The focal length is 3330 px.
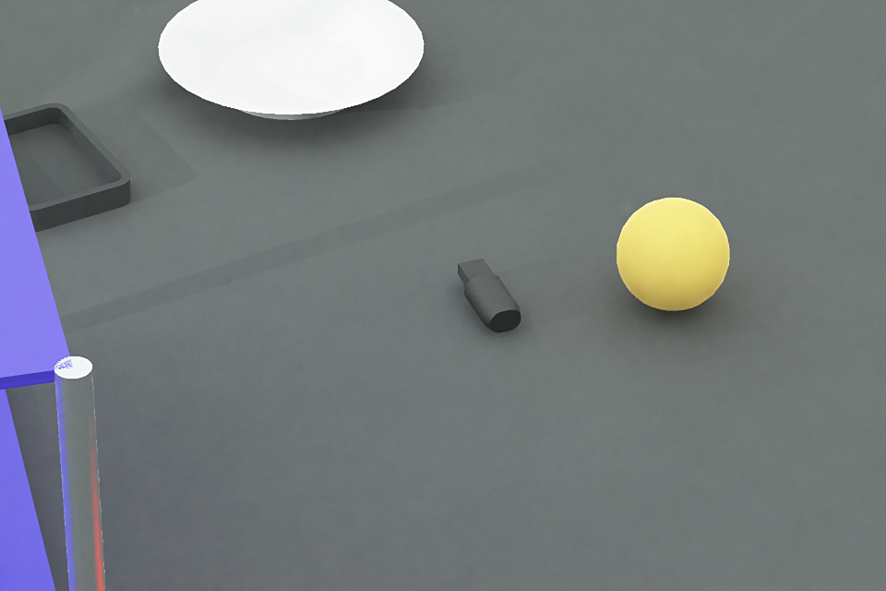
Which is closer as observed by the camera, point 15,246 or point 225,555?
point 15,246

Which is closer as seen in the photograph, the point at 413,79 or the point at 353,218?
the point at 353,218

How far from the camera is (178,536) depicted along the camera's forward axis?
4.808ft

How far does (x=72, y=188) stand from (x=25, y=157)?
1.57 inches

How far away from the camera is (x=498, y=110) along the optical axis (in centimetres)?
176.5

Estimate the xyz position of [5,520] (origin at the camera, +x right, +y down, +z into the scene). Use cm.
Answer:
(-19.3, 9.9, 146.5)

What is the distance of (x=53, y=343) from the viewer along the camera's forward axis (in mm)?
1239

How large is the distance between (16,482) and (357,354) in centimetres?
18.5

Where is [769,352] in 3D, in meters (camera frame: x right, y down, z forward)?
(0.155, 0.027, 1.586)

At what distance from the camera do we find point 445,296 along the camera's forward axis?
162.1 cm

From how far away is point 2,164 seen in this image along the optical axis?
52.79 inches

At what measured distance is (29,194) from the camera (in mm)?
1687

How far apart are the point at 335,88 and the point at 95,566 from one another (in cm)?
55.0

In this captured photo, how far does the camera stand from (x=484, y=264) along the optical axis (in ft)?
5.321

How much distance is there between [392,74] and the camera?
5.793ft

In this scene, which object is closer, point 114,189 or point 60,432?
point 60,432

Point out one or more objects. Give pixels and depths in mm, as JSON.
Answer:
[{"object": "ball", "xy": [673, 254], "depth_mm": 1577}, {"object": "tray", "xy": [64, 166], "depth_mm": 1709}]

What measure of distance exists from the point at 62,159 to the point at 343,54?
178 millimetres
